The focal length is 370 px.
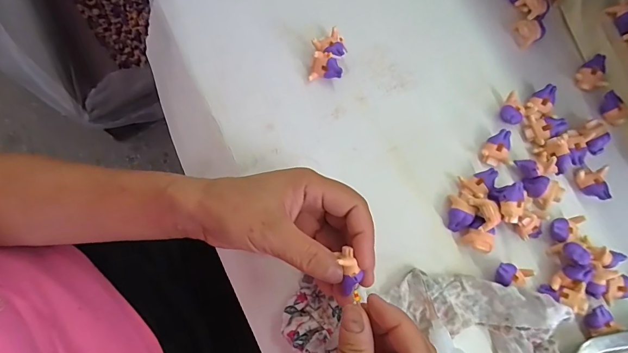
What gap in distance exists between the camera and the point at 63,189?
0.29 meters

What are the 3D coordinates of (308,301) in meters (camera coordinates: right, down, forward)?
(-0.004, 0.097, 0.289)

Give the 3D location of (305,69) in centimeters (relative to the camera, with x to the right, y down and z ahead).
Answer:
(-0.8, -9.9, 34.2)

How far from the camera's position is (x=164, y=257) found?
1.157 feet

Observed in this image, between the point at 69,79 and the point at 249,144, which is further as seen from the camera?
the point at 69,79

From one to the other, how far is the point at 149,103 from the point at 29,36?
0.54 m

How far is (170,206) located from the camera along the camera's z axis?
26.4 cm

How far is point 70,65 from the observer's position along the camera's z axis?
3.677 ft

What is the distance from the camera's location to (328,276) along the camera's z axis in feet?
0.82

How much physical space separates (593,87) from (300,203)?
0.30 meters

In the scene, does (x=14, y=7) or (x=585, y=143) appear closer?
(x=585, y=143)

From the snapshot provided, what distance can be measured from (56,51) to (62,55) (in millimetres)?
19

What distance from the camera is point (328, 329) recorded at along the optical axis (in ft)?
0.90

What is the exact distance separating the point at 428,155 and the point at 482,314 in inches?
5.40

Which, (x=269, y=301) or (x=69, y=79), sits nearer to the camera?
(x=269, y=301)

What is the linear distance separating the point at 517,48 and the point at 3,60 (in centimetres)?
111.6

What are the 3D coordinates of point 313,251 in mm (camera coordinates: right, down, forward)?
(0, 49, 244)

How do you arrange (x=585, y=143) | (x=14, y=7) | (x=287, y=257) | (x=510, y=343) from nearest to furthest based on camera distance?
(x=287, y=257) < (x=510, y=343) < (x=585, y=143) < (x=14, y=7)

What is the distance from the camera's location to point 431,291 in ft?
0.95

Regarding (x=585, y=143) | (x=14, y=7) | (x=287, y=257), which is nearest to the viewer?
(x=287, y=257)

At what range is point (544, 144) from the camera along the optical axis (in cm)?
32.6

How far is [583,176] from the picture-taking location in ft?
1.04

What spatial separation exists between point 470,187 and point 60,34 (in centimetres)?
127.4
